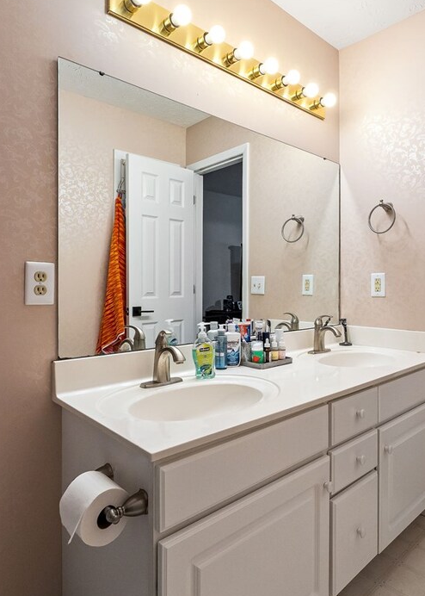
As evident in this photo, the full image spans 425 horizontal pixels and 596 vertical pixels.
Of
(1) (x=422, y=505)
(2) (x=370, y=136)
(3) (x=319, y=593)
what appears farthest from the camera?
(2) (x=370, y=136)

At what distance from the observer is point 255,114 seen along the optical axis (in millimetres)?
1774

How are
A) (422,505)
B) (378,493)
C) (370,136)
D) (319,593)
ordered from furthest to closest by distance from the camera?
(370,136)
(422,505)
(378,493)
(319,593)

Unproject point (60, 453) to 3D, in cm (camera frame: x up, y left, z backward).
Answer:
(-45, 44, -126)

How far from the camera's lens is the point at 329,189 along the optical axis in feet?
7.03

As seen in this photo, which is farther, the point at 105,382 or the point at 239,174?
the point at 239,174

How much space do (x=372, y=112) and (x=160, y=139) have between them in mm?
1193

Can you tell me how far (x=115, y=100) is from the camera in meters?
1.33

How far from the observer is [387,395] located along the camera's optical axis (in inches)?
57.0

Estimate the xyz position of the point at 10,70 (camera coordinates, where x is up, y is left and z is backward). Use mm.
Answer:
(609, 537, -1135)

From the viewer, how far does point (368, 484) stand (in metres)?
1.37

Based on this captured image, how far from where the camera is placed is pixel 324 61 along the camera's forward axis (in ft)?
6.83

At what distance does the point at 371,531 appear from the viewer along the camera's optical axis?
1386 millimetres

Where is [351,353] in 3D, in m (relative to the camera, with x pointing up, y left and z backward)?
(-0.26, -0.65, -1.91)

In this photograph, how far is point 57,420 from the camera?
125 cm

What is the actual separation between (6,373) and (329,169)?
1.76 meters

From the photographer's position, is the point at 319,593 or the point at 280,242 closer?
the point at 319,593

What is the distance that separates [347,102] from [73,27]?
1452mm

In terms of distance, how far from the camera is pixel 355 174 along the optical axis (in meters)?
2.11

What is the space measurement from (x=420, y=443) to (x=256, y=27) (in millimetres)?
1855

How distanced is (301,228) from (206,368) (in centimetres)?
96

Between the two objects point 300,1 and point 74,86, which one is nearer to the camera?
point 74,86

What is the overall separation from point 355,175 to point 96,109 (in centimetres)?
137
